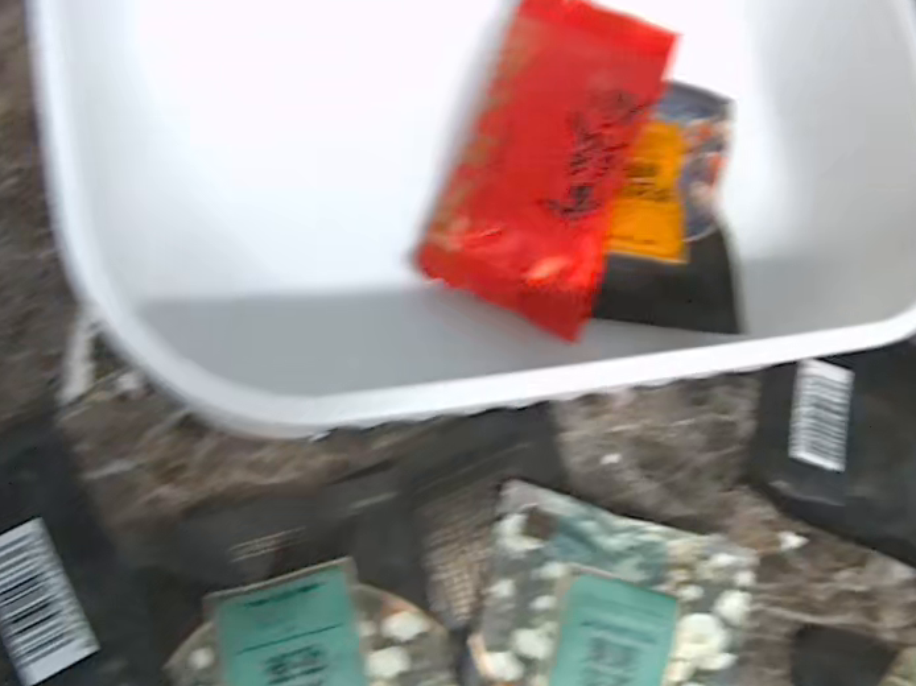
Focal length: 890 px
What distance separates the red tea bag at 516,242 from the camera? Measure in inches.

Roughly 10.3 inches

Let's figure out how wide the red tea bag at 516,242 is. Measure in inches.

Roughly 1.8 inches

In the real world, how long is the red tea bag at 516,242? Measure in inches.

Roughly 4.0 inches

